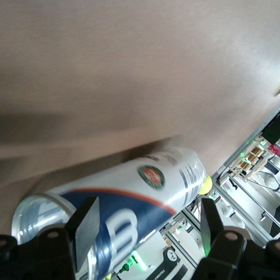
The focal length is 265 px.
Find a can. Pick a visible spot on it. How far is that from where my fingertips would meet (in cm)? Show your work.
Where the fingertips would meet: pixel (149, 219), depth ≈ 16.4 cm
Can: pixel (151, 181), depth ≈ 22.4 cm
Ahead = object depth - fingertip depth = 22.4 - 16.4 = 6.0 cm
Right of the fingertips ≈ -0.3 cm
Down from the fingertips ≈ -0.9 cm
Total distance = √(ahead² + right² + down²) = √(6.0² + (-0.3)² + (-0.9)²) = 6.1 cm
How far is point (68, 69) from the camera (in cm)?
12.4
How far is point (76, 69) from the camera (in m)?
0.13
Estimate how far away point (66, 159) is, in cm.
18.0
